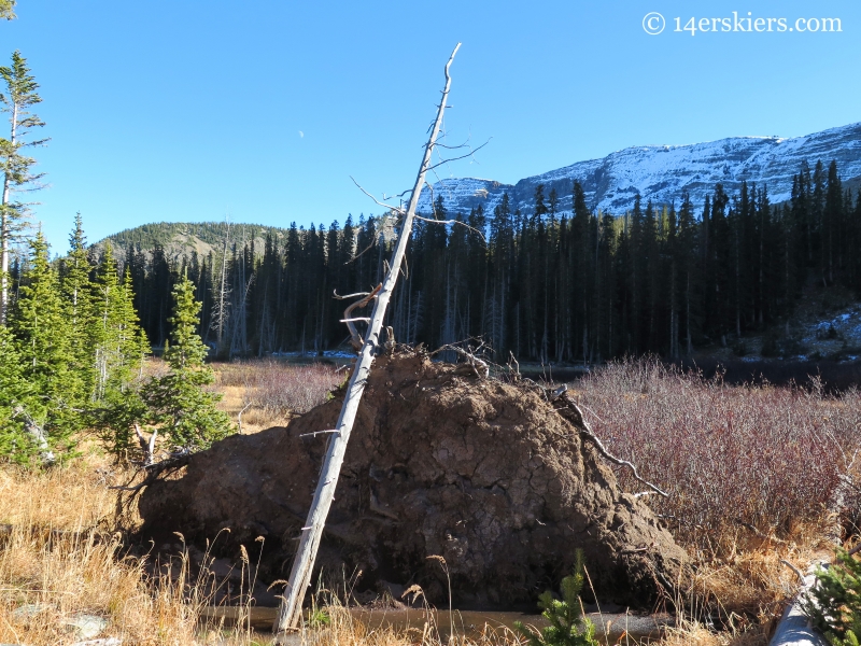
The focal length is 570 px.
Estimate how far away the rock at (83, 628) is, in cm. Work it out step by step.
Opposite edges: (63, 621), (105, 626)
True size ≈ 28.5 cm
Size in pixels = √((105 - 63)² + (626 - 621)²) = 42 px
Distance = focal length × true size / size in pixels = 570 × 28.5 / 42 = 386.8 cm
